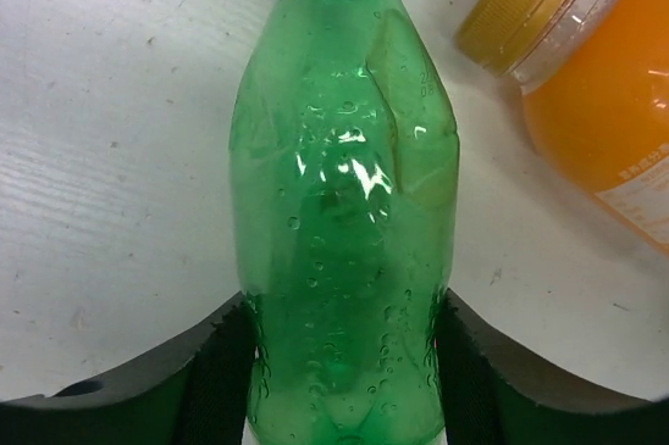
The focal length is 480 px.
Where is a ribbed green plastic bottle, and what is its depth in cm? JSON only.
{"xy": [344, 229], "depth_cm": 10.5}
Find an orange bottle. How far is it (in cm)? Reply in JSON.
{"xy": [656, 132], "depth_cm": 11.6}
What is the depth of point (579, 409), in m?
0.06
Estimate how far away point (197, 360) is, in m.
0.09
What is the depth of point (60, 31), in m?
0.13
